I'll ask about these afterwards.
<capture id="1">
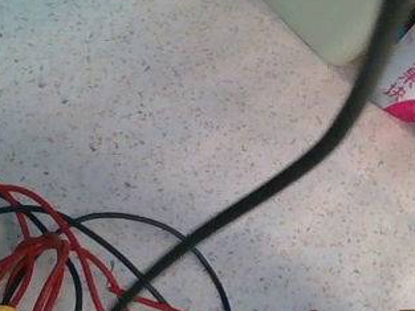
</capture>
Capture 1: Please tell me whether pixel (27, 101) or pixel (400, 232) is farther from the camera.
pixel (400, 232)
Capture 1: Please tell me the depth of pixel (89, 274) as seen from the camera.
around 25.1 cm
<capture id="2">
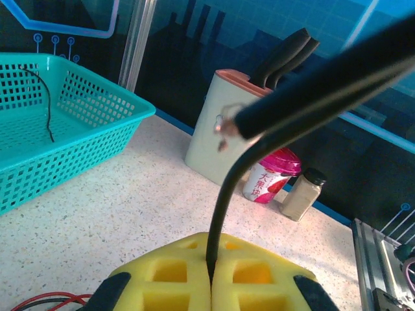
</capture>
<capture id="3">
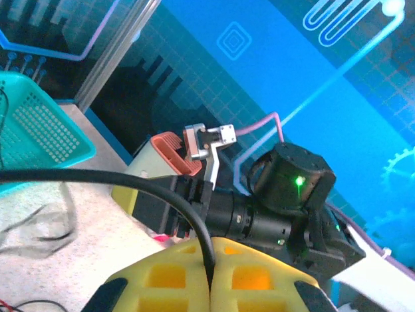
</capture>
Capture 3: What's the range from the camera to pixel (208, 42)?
around 70.0 cm
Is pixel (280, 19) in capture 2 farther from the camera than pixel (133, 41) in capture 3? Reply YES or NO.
NO
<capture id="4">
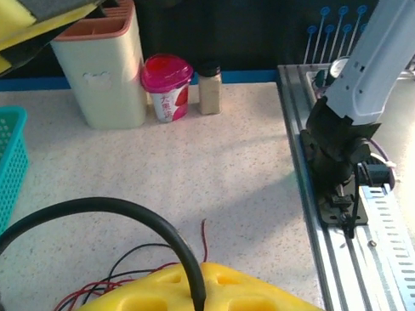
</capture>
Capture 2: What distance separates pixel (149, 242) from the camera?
around 34.4 cm
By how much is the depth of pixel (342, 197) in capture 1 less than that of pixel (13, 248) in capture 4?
9.7 cm
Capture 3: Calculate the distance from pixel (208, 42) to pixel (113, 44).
around 29.2 cm
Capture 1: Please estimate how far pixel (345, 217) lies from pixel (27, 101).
around 23.7 cm
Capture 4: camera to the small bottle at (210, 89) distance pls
around 62.8 cm
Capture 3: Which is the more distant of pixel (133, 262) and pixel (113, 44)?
pixel (113, 44)
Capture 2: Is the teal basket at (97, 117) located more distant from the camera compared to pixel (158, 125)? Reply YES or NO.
NO
